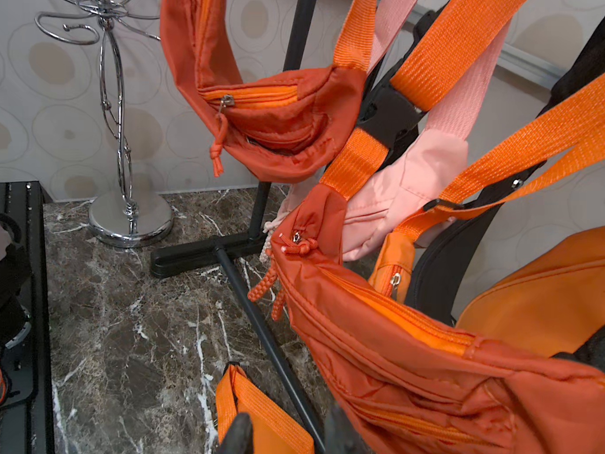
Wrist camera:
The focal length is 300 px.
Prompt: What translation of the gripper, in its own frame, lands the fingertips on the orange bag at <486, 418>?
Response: Right 102 mm, down 52 mm, forward 41 mm.

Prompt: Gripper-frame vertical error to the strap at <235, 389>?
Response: Down 245 mm.

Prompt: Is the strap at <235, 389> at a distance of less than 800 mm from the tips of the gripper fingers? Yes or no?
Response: Yes.

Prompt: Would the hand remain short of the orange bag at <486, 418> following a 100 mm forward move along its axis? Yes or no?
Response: No.

